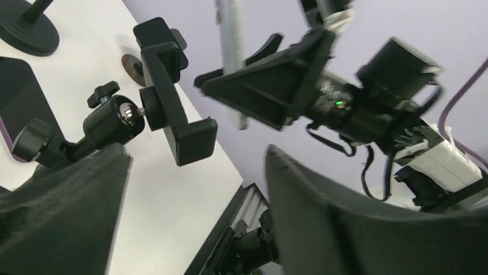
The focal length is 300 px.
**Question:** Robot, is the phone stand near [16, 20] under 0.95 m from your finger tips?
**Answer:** Yes.

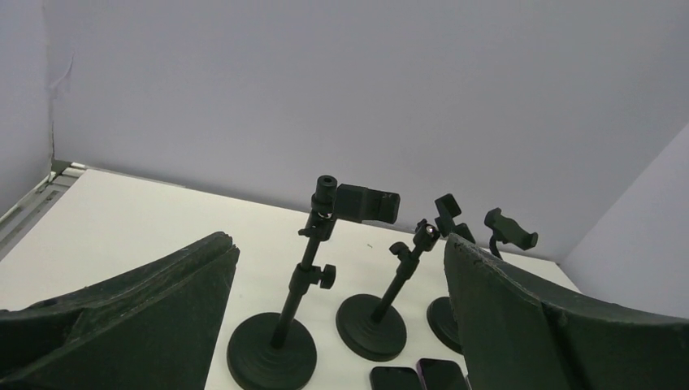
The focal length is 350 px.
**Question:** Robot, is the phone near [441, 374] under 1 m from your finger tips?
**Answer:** Yes.

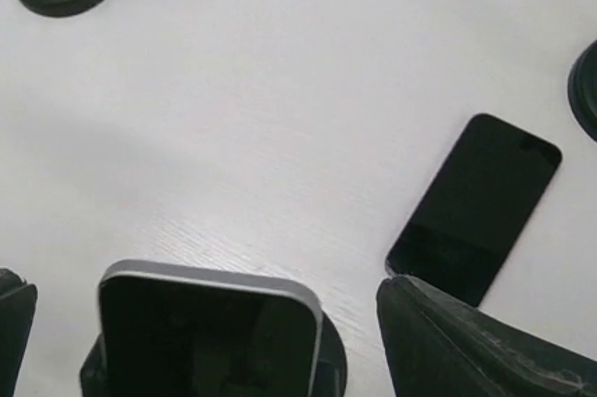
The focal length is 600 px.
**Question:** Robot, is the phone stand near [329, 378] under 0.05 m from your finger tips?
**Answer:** No.

